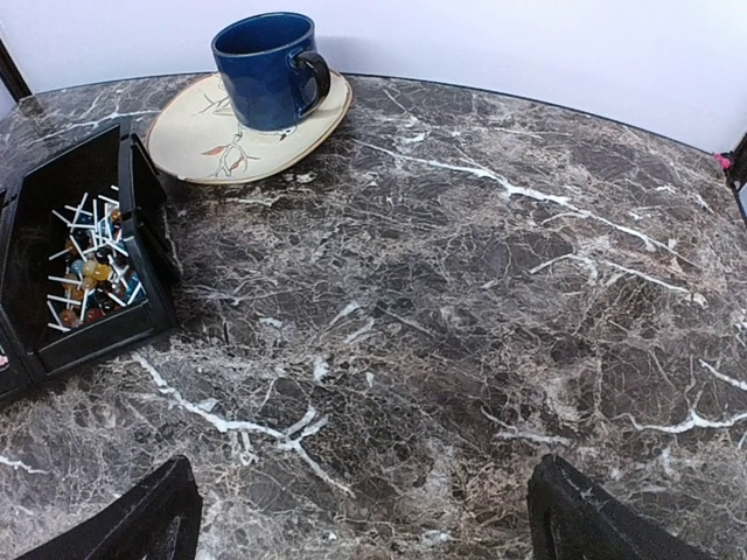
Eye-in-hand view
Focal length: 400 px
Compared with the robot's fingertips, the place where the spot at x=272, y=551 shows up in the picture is lower.
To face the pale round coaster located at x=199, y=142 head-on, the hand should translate 0.157 metres left and 0.057 metres up.
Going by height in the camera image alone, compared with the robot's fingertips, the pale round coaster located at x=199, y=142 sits higher.
